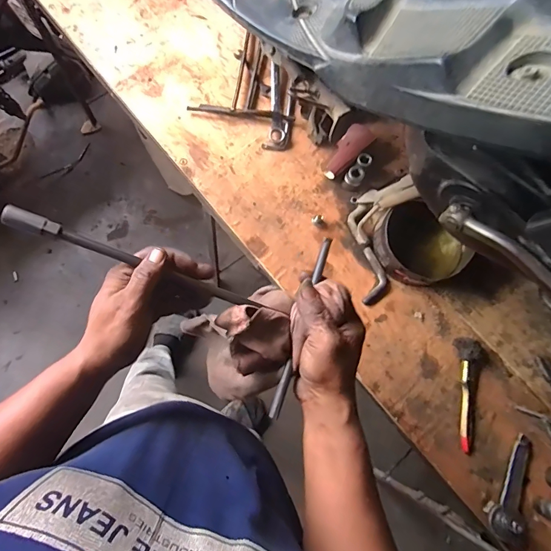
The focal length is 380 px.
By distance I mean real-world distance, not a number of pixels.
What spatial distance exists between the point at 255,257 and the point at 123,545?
48.1 centimetres

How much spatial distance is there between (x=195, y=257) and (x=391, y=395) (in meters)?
0.891

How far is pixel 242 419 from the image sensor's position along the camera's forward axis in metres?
1.190

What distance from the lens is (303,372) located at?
381 millimetres

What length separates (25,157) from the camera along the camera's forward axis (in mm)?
1404

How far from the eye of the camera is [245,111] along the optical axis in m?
0.713

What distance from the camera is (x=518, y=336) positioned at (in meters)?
0.667

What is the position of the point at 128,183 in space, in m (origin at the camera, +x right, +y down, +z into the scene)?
(-0.573, -0.360, 1.391)

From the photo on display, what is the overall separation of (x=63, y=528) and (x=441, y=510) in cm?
85.3

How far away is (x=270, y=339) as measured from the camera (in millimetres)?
384

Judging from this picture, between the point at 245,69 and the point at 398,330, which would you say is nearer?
the point at 398,330

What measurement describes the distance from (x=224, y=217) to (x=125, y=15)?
50.2cm

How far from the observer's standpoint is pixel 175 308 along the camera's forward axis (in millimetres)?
406

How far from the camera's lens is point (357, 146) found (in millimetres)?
686

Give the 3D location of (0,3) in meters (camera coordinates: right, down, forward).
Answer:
(-0.746, -0.740, 0.910)

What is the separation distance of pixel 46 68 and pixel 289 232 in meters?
1.321

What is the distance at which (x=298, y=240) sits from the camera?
0.669 m

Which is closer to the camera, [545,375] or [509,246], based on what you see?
[509,246]

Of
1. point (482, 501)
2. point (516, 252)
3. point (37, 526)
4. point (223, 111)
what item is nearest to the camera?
point (37, 526)

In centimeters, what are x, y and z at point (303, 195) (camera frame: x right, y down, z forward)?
(4.6, -14.8, 69.5)

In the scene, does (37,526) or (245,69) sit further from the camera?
(245,69)

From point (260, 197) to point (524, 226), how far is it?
1.386ft

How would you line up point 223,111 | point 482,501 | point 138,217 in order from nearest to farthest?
1. point 482,501
2. point 223,111
3. point 138,217
